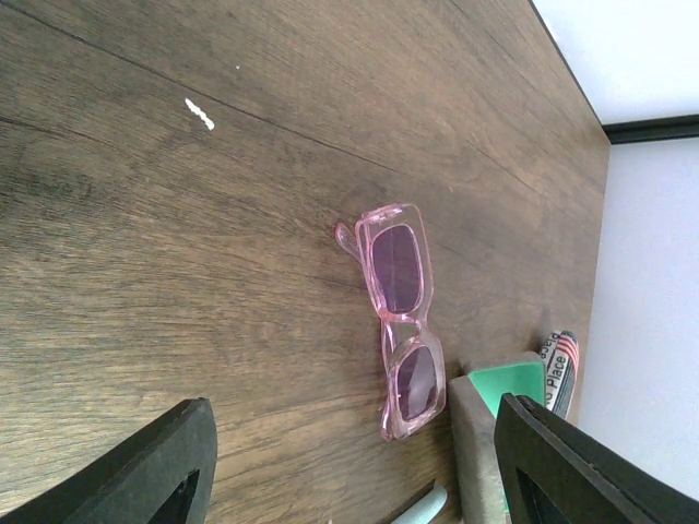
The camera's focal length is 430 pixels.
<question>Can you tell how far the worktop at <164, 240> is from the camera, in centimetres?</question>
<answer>16.3</answer>
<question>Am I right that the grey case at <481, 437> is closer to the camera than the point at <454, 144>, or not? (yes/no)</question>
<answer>yes</answer>
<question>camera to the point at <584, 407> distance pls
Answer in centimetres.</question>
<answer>74.1</answer>
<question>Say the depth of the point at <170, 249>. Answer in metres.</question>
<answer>0.165</answer>
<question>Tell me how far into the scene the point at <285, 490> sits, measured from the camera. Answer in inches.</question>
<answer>8.7</answer>
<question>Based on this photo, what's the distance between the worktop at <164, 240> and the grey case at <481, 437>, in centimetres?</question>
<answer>22.8</answer>
